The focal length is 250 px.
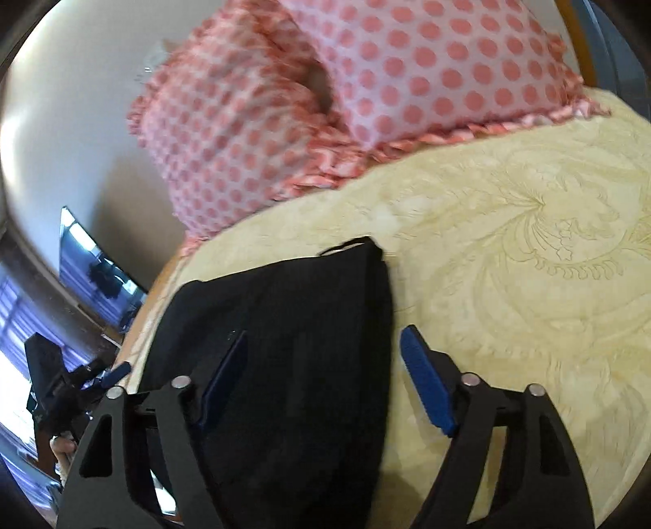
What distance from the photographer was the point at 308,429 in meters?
0.120

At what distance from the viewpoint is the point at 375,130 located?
319 millimetres

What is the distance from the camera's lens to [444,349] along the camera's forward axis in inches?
5.04

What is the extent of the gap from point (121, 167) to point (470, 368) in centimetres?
100.2

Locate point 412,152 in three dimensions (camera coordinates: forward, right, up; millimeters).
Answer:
(304, 118, 153)

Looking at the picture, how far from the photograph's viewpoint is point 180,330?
26.7cm

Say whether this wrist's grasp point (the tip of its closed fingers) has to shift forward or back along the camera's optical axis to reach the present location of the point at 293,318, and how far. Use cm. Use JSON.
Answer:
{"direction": "forward", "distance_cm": 5.9}

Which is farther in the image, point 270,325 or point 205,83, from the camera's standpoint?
point 205,83

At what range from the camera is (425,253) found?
18.5 cm

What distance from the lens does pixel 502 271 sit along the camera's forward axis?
13.5 centimetres

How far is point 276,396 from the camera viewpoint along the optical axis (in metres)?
0.146

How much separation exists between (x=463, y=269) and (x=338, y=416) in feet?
0.407

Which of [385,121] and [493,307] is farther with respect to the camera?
[385,121]

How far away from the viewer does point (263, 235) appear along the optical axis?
377mm

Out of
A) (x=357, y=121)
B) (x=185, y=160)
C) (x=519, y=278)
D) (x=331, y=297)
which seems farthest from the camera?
(x=185, y=160)

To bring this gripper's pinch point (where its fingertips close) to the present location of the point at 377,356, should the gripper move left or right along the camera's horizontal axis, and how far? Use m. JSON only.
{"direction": "right", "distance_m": 0.030}

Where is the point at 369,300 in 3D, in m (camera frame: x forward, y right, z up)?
(0.167, 0.030, -0.025)

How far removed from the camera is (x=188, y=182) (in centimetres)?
47.0

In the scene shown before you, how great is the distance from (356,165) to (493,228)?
22.9 centimetres

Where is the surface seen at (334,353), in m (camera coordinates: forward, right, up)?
(0.150, 0.005, -0.055)

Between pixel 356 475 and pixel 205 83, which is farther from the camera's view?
pixel 205 83

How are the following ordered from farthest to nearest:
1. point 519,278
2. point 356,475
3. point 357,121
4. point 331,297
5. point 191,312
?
point 357,121
point 191,312
point 331,297
point 519,278
point 356,475

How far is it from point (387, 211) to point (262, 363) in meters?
0.184

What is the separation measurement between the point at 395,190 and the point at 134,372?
530mm

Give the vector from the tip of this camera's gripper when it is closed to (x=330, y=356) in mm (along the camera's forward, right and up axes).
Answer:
(20, 2, -21)

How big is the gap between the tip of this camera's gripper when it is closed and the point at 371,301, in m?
0.051

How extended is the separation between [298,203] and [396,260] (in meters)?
0.231
